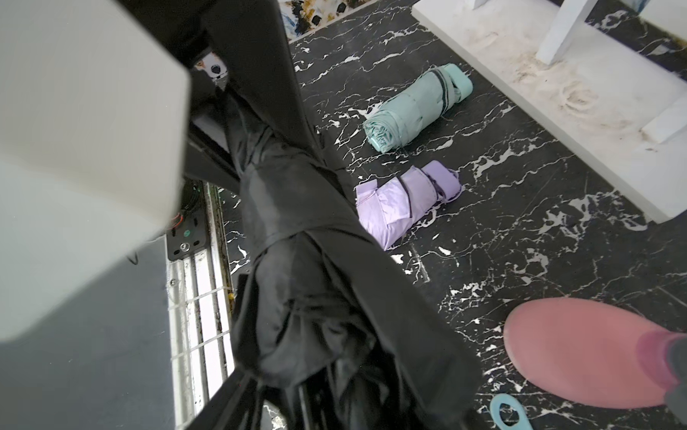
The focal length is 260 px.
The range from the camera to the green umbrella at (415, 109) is 35 cm.
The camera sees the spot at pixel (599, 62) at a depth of 36 cm.
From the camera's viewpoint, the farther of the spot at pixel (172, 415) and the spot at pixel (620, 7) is the spot at pixel (620, 7).
